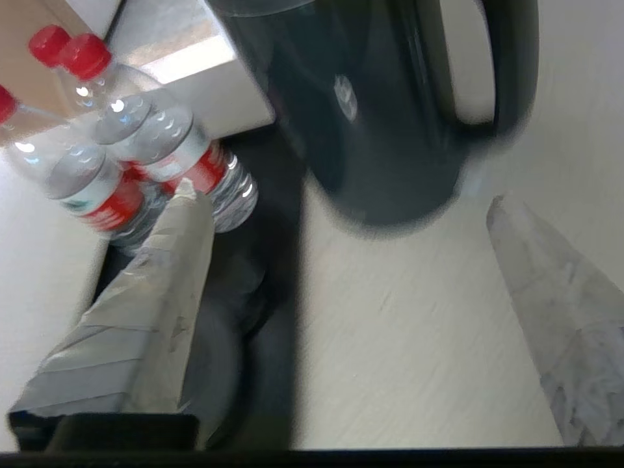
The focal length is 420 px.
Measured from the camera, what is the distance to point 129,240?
42.8 cm

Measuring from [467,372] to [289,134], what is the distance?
0.206m

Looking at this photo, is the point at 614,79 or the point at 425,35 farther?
the point at 614,79

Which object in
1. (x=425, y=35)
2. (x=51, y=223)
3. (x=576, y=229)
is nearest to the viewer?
(x=425, y=35)

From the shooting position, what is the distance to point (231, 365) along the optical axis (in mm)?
330

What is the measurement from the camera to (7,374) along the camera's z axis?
17.83 inches

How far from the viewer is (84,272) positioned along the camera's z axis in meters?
0.492

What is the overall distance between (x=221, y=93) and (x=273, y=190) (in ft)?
0.713

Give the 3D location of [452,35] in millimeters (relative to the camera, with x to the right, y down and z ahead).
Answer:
(155, -220, 457)

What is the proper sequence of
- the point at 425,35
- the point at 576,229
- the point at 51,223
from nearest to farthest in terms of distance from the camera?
the point at 425,35 < the point at 576,229 < the point at 51,223

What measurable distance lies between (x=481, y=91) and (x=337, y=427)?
32.8 cm

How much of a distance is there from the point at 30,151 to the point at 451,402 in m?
0.376

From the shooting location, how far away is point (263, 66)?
0.248 metres

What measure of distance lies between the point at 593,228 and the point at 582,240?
0.013m

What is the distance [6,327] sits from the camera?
495 millimetres

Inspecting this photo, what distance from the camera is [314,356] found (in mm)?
326

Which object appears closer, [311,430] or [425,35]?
[425,35]

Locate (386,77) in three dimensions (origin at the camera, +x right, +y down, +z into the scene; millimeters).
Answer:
(43, -91, 241)

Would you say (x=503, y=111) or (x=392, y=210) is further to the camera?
(x=392, y=210)

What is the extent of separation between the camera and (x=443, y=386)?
27.8 centimetres

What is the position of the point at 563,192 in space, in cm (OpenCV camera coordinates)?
(19.3, -3.2, 31.5)

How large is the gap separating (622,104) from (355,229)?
0.242 m

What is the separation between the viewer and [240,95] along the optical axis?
549 millimetres
